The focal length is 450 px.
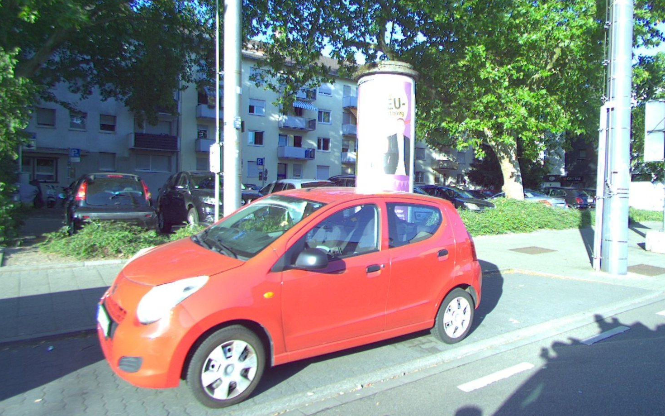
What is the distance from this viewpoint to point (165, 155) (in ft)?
122

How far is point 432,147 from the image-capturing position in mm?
54316

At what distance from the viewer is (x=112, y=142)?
114ft

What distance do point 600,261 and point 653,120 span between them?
6197 millimetres

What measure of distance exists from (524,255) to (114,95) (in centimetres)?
2959

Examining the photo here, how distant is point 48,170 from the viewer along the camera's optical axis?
32979 millimetres

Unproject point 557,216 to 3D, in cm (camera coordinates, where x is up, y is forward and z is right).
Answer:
(-29, 1559, 793)

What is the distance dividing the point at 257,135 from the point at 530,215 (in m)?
31.6

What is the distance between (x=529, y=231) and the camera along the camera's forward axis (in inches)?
528

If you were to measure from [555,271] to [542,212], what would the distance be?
8143mm

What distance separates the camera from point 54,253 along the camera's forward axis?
23.9 ft

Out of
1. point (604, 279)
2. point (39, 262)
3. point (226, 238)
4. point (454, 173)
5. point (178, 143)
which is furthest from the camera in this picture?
point (454, 173)

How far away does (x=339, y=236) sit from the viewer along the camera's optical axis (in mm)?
4636

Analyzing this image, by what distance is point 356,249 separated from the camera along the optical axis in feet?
14.2

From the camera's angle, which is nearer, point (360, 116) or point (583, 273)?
point (583, 273)

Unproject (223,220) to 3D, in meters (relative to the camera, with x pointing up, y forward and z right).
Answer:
(-0.12, 4.35, -1.05)

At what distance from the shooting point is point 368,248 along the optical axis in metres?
4.13

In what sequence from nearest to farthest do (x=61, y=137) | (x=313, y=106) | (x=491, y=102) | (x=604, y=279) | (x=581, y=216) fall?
(x=604, y=279) → (x=491, y=102) → (x=581, y=216) → (x=61, y=137) → (x=313, y=106)

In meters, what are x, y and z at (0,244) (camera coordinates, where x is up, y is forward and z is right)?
(-0.58, 7.76, -5.58)

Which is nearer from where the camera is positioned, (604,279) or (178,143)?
(604,279)

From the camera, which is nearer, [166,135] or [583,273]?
[583,273]

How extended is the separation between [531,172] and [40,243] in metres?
37.2

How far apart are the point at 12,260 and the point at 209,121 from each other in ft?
110
